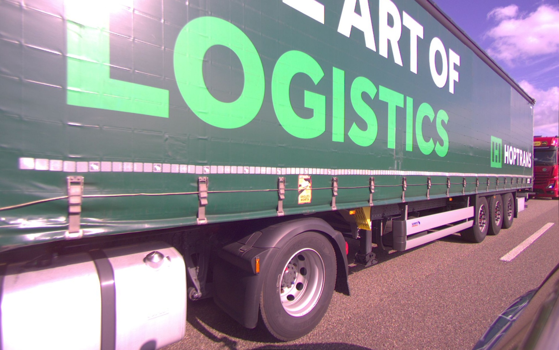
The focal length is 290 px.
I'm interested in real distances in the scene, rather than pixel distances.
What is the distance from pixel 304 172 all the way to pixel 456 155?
3679mm

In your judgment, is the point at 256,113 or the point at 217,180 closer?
the point at 217,180

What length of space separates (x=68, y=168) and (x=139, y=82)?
592 millimetres

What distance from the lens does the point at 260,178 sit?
7.35ft

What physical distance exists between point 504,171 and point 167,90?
829cm

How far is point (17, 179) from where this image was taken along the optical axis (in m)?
1.32

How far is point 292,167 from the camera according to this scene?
247 centimetres

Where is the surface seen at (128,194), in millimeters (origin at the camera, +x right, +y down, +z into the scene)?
(-831, 122, 1631)

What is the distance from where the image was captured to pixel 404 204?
16.1 feet

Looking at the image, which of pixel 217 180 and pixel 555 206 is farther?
pixel 555 206

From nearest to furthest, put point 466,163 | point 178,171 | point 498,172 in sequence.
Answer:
1. point 178,171
2. point 466,163
3. point 498,172

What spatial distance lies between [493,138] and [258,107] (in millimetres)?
6497

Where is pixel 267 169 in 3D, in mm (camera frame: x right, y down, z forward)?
(-59, -14, 2109)

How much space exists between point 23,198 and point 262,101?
155cm

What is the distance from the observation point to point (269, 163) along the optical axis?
7.18 ft

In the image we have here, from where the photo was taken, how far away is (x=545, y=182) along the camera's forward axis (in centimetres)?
1751

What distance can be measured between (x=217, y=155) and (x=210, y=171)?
0.42 feet

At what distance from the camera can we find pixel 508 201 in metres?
7.76

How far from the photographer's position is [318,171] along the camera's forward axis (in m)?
2.65

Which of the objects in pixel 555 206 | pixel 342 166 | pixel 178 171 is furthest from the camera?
pixel 555 206

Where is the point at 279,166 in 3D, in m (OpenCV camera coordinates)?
(0.03, -0.04, 2.38)

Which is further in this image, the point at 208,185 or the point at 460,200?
the point at 460,200

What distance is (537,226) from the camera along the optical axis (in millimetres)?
8125
